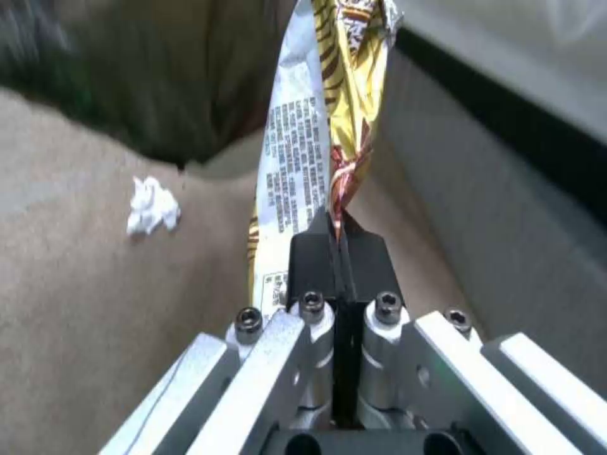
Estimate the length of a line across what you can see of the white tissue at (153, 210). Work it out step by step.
Actual size ≈ 9.5 cm
Edge pixels: (153, 177), (153, 230)
Apparent size = 230 - 177 = 53 px
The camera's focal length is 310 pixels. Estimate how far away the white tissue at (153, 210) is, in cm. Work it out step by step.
Distance = focal length · actual size / apparent size = 310 · 9.5 / 53 = 55.6 cm
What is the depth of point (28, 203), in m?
0.551
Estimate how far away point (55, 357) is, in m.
0.411
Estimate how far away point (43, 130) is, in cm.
66.1
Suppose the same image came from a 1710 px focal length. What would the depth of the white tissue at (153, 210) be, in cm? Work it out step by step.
Distance = focal length · actual size / apparent size = 1710 · 9.5 / 53 = 306.5 cm
